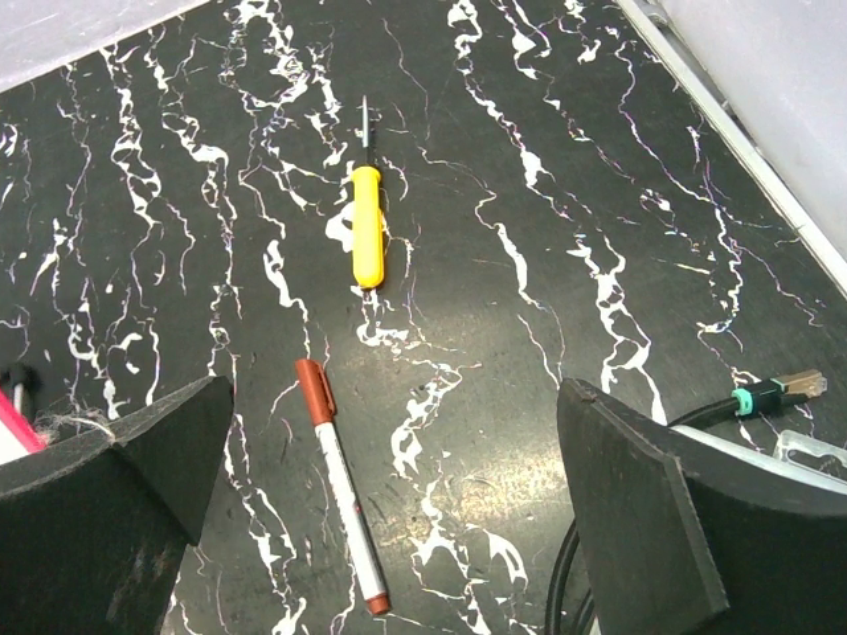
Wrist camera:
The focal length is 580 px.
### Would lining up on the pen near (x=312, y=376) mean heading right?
No.

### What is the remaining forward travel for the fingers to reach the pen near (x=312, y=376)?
The approach depth from the fingertips to the pen near (x=312, y=376) is about 10.7 centimetres.

